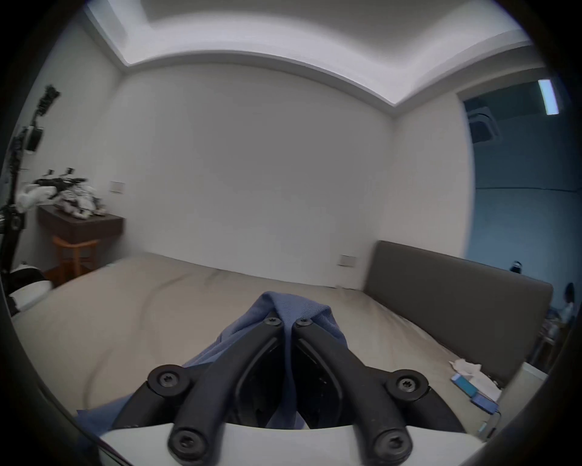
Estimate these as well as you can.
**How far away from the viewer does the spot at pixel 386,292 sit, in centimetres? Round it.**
120 centimetres

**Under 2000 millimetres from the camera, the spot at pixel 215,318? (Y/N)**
Y

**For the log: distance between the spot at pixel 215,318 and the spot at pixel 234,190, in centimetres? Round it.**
89 centimetres

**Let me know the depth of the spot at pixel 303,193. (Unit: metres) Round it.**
1.31 metres

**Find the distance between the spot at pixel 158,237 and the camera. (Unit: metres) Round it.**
1.11 metres

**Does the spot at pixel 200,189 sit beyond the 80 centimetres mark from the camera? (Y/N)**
Y

